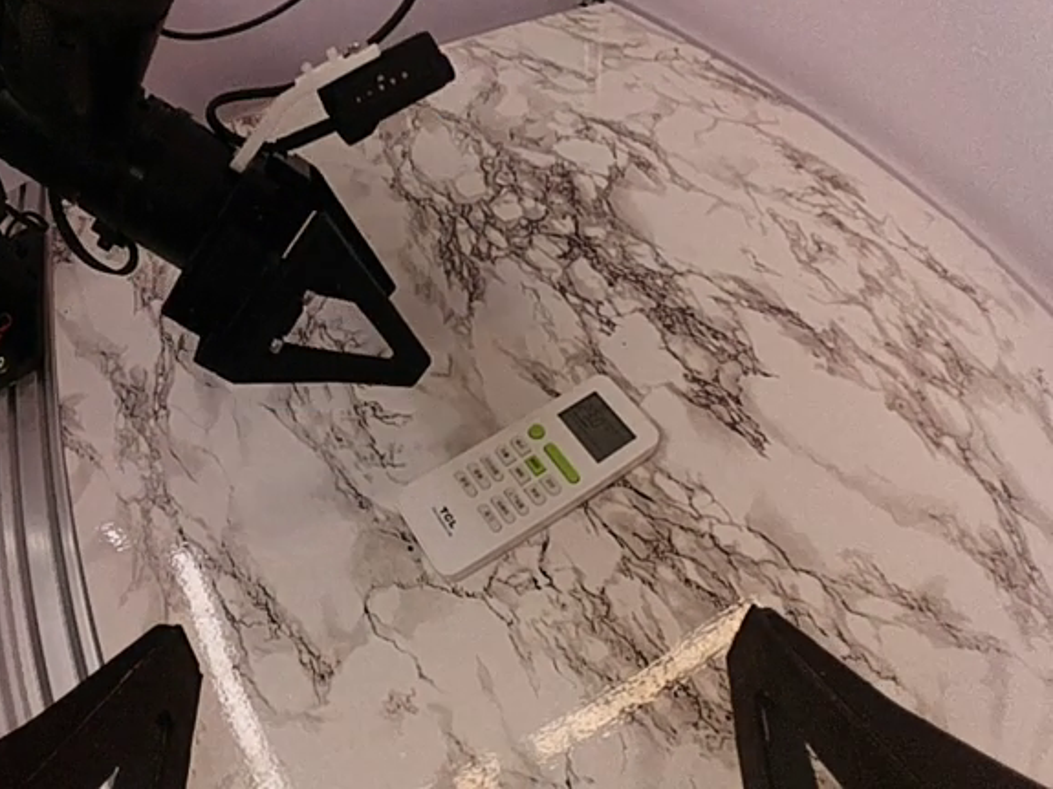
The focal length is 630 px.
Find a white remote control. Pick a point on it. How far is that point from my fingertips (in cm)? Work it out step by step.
Where the fingertips would meet: pixel (467, 660), depth ≈ 9.4 cm
White remote control: pixel (500, 491), depth ≈ 31.5 cm
Ahead = object depth − fingertip depth = 31.5 − 9.4 = 22.1 cm
Right of the fingertips ≈ 2.2 cm
Down from the fingertips ≈ 2.3 cm
Total distance = √(ahead² + right² + down²) = √(22.1² + 2.2² + 2.3²) = 22.3 cm
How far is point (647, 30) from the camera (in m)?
0.658
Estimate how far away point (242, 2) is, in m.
0.585
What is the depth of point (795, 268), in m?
0.409
